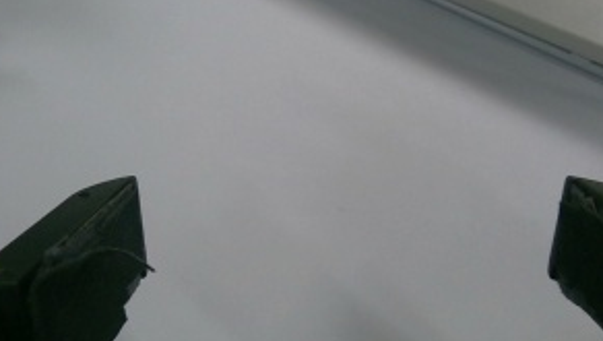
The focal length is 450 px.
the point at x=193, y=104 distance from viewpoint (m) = 0.225
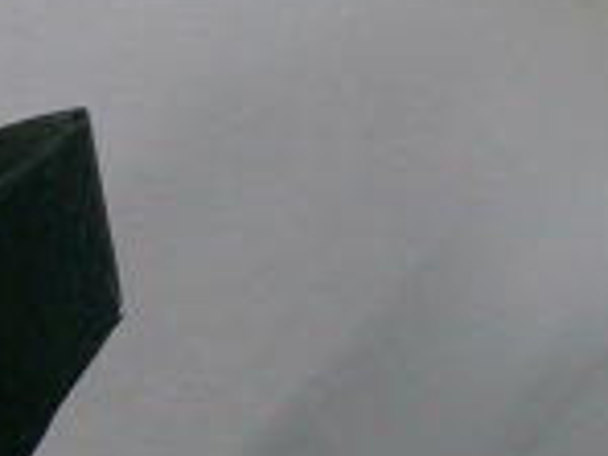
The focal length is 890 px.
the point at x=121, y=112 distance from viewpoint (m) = 0.167
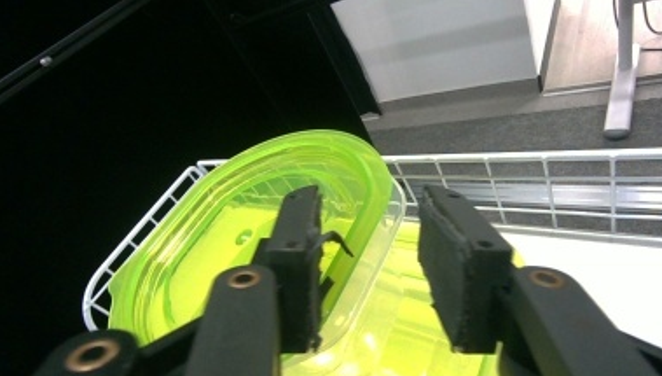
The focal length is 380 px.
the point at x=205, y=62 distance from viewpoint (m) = 1.267
